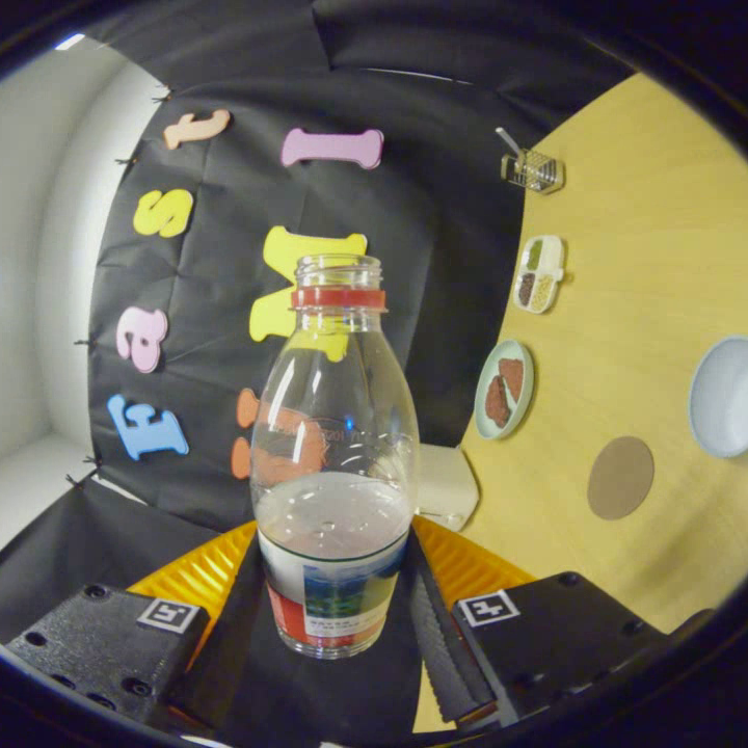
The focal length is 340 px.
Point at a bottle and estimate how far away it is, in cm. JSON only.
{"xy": [334, 455], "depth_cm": 9.8}
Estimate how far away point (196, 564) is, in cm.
9.3
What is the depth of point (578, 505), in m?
0.26
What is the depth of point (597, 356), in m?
0.30
